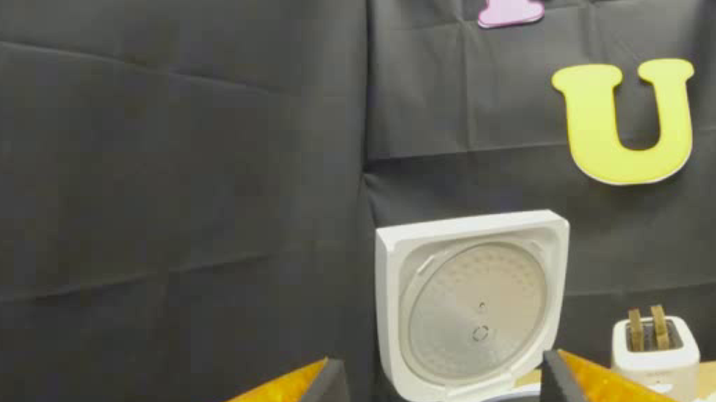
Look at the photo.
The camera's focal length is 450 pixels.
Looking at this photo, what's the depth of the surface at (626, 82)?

About 0.853 meters

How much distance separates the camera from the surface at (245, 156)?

About 0.920 meters

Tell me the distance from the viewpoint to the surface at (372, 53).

About 1.257 meters

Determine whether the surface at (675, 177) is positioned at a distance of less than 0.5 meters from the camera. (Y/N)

N

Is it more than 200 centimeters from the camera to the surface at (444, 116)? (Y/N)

N

